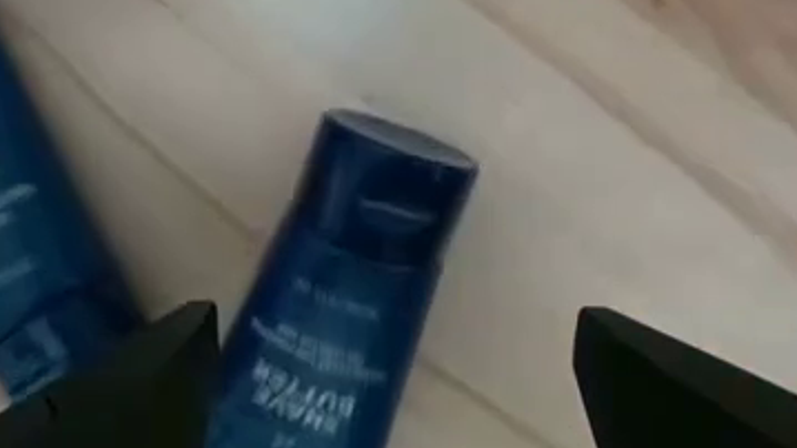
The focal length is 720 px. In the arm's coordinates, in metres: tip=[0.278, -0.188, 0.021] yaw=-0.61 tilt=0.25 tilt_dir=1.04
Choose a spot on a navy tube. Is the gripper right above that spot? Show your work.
Navy tube: at (327, 371)
Going straight down, the gripper lands at: (398, 323)
Error right in the image ≈ -0.011 m
Error up in the image ≈ -0.007 m
Image right, in the arm's axes = (cos(yaw), sin(yaw)) = (cos(-0.61), sin(-0.61)) = (0.820, -0.573)
Image up, in the arm's axes = (-sin(yaw), cos(yaw)) = (0.573, 0.820)
Move = error right × image right + error up × image up = -0.011 × (0.820, -0.573) + (-0.007) × (0.573, 0.820) = (-0.013, 0.001) m
Target = tip + move = (0.278, -0.188) + (-0.013, 0.001) = (0.265, -0.187) m
Length of the move = √((-0.013)² + 0.001²) = 0.013 m
Lined up (within 0.02 m)? 0.013 < 0.02, so yes
